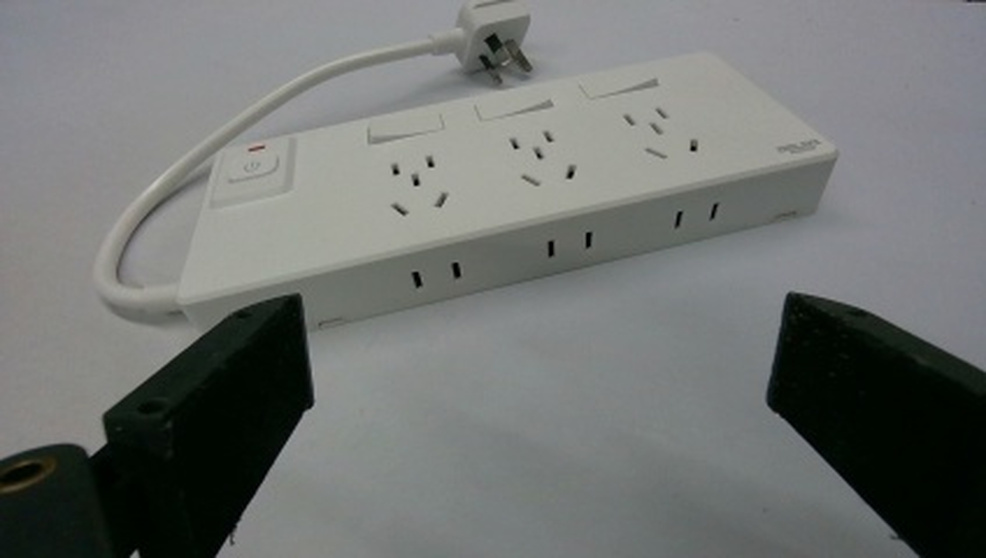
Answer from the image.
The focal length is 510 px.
Q1. What's the physical length of the white power strip? Use centimetres.
A1. 21.2

Q2. When you look at this photo, can you tell me which of the two, the pale desk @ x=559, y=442 or the plug, is positioned farther away from the camera that took it?
A2. plug

